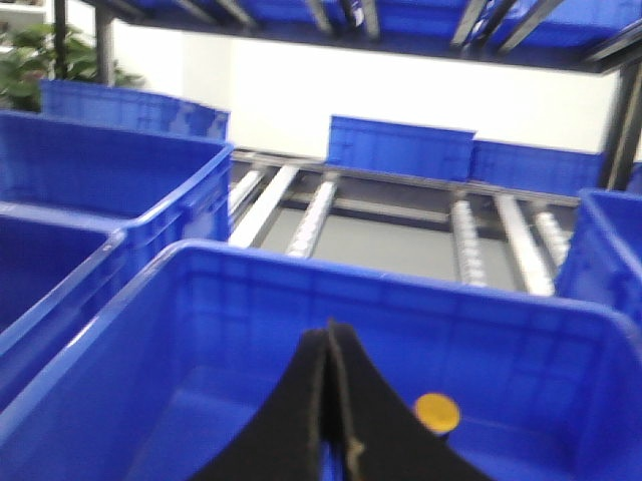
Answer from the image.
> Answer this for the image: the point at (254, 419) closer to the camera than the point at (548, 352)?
yes
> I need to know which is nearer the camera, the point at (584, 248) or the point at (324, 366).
the point at (324, 366)
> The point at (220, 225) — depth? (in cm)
75.9 centimetres
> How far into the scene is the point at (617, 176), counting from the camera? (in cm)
157.7 centimetres
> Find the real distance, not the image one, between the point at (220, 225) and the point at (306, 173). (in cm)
37.9 centimetres
